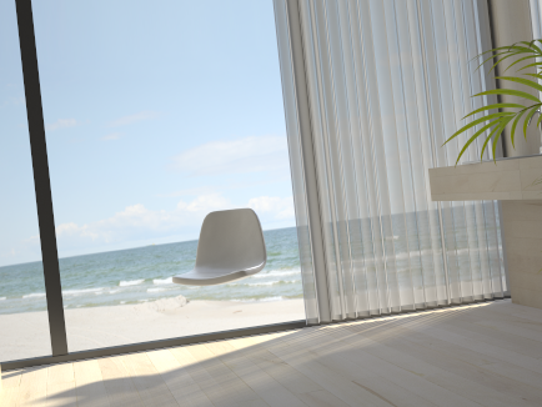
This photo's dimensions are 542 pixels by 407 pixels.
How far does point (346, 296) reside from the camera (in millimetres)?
5868

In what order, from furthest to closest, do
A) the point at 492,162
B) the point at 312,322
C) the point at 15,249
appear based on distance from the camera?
the point at 15,249 → the point at 312,322 → the point at 492,162

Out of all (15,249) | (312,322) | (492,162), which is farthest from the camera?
(15,249)

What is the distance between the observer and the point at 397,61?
587 cm

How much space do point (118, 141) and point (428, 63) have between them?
10416 mm

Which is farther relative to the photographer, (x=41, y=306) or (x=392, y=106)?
(x=41, y=306)

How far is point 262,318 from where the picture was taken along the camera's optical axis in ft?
52.8

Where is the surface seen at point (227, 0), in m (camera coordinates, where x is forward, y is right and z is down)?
(16.04, -0.61, -2.93)

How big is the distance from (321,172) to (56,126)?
10.5 meters

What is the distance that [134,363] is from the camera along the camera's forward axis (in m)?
5.33

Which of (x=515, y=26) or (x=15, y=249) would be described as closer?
(x=515, y=26)

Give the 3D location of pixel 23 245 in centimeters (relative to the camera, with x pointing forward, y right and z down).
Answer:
(1566, -337, 57)

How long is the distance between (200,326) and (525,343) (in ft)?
38.6

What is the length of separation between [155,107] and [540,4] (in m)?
11.0

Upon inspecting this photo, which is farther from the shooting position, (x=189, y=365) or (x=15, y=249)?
(x=15, y=249)

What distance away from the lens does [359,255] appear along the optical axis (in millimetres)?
5830

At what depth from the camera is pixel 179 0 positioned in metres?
16.0

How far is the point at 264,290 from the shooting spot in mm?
16092

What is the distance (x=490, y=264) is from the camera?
6016 mm

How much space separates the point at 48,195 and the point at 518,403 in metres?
2.99

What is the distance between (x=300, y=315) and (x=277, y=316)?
324 millimetres

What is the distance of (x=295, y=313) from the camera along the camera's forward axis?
16.1m

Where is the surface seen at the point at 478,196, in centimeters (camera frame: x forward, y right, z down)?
(515, 98, -3)
